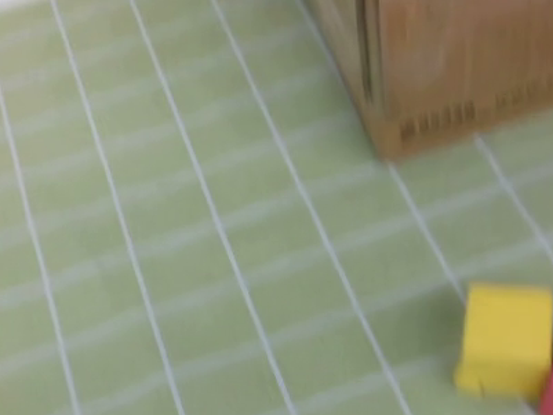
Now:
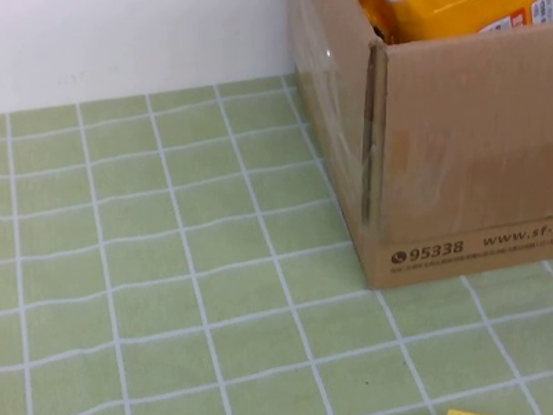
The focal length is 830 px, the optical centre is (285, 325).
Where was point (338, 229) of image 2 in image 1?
[341, 99]
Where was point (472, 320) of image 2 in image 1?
[489, 183]
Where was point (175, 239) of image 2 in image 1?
[173, 130]
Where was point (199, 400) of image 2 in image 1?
[220, 298]
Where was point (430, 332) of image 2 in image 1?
[447, 200]
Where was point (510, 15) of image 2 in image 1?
out of view
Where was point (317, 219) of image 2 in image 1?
[318, 91]
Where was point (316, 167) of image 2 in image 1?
[311, 32]
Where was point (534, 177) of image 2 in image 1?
[543, 21]
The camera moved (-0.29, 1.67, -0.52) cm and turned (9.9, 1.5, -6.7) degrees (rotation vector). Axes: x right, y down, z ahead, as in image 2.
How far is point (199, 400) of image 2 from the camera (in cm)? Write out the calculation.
Same point in image 1: (220, 298)
Lens distortion: small
With the camera's turn undone = (220, 298) rotated by (-9.9, -1.5, 6.7) degrees = (193, 433)
Disparity in y = 433 − 400 = 33 px
Pixels from centre = 433 − 325 = 108 px
Depth = (focal length × move down − pixels from centre × move ahead) / disparity = (830 × 1.67 − 108 × (-0.52)) / 33 = (1386.1 − (-56.16)) / 33 = 1442.26 / 33 = 43.7 cm
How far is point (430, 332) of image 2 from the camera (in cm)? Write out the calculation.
Same point in image 1: (447, 200)
Lens distortion: small
With the camera's turn undone = (447, 200) rotated by (-9.9, -1.5, 6.7) degrees = (428, 362)
Disparity in y = 362 − 332 = 30 px
Pixels from centre = 362 − 325 = 37 px
Depth = (focal length × move down − pixels from centre × move ahead) / disparity = (830 × 1.67 − 37 × (-0.52)) / 30 = (1386.1 − (-19.24)) / 30 = 1405.34 / 30 = 46.8 cm
